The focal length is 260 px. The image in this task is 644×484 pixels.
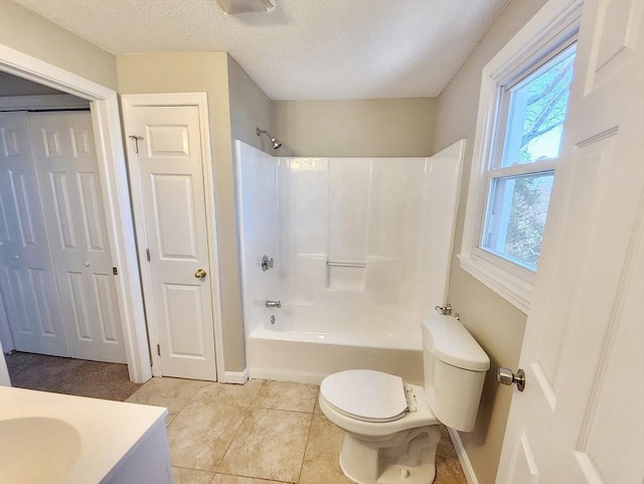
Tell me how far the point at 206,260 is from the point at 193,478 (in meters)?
1.19

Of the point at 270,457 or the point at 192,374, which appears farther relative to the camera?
the point at 192,374

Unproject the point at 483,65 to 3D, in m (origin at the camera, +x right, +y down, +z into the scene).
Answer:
(0.85, -0.93, 1.39)

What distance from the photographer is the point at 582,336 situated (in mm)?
475

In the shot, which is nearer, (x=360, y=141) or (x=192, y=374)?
(x=192, y=374)

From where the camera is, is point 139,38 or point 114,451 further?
point 139,38

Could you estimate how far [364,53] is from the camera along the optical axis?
159 cm

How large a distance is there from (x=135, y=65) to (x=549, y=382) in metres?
2.44

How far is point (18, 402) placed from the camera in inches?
30.1

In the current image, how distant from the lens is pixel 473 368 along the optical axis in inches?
42.3

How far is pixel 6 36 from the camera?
3.81ft

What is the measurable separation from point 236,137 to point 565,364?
6.18ft

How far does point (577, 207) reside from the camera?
0.53 metres

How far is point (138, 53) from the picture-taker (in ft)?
5.37

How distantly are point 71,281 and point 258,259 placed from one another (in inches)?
58.3

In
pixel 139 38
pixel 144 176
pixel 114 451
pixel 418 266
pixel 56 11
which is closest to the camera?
pixel 114 451

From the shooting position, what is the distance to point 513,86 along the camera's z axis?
1215 mm

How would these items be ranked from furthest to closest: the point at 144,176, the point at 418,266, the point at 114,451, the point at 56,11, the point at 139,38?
the point at 418,266 > the point at 144,176 > the point at 139,38 > the point at 56,11 > the point at 114,451

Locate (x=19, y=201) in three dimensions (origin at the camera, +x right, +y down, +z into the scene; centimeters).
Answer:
(-230, -31, 200)

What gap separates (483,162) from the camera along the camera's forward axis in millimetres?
1367

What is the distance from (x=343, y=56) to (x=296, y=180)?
43.1 inches

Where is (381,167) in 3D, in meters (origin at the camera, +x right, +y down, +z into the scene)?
(0.54, -0.67, 2.38)

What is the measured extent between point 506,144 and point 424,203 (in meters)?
1.10
